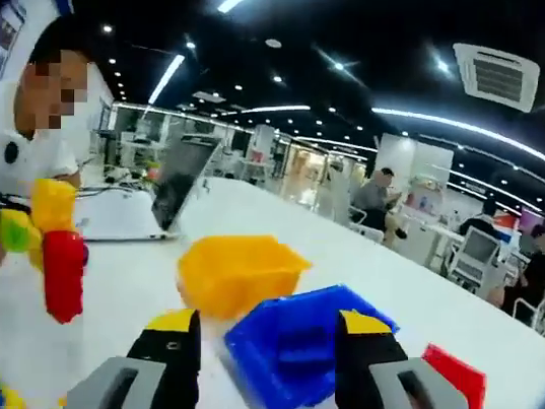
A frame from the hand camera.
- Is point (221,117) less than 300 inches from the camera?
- Yes
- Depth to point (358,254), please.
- 651 millimeters
